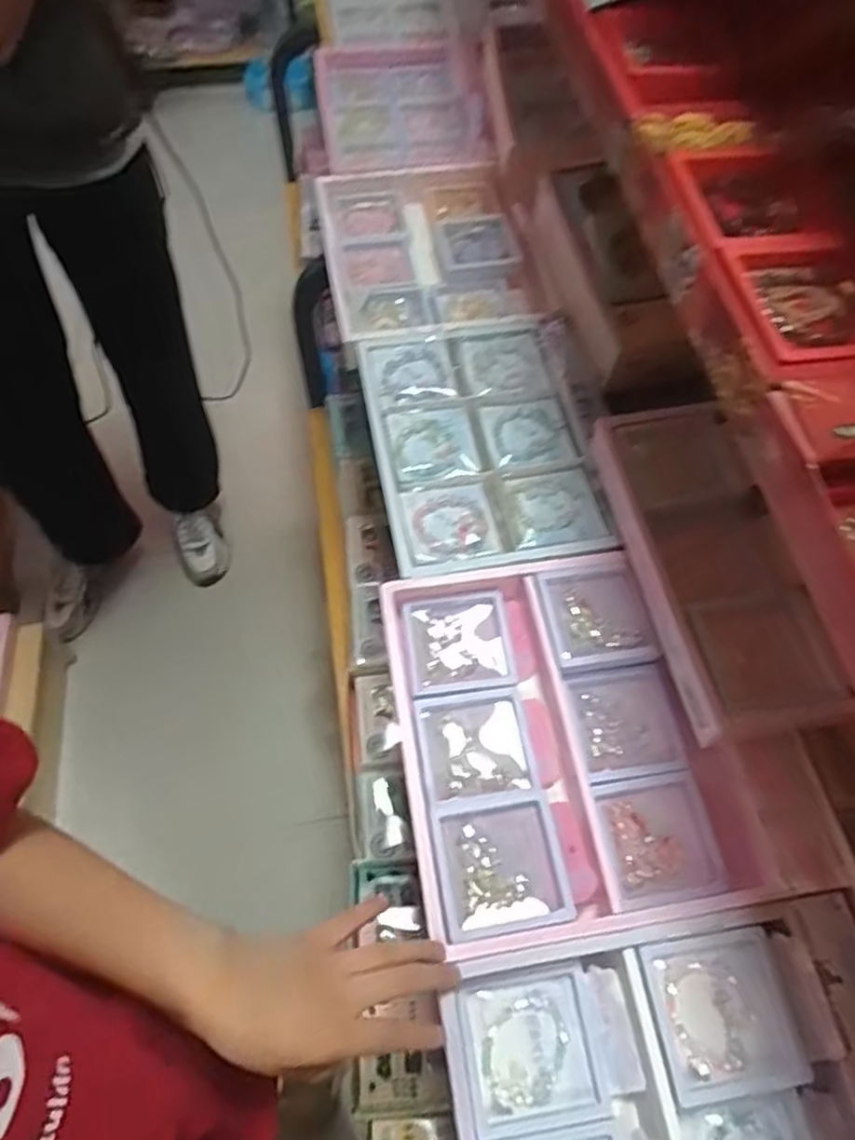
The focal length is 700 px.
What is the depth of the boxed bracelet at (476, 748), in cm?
56.1
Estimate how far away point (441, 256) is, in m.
0.821
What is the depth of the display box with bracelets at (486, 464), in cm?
69.2
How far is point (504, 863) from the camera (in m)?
0.500
